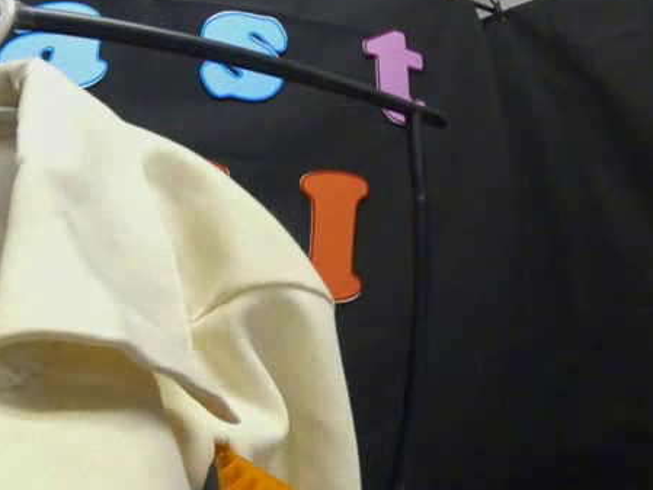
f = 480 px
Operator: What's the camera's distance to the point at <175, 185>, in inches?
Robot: about 7 in
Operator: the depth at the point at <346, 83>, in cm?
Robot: about 40 cm
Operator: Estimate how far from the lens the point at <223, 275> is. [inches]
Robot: about 7 in
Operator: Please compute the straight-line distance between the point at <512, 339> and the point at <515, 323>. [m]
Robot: about 0.05 m
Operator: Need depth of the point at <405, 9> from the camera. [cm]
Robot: about 116 cm
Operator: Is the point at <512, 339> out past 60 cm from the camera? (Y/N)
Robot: Y
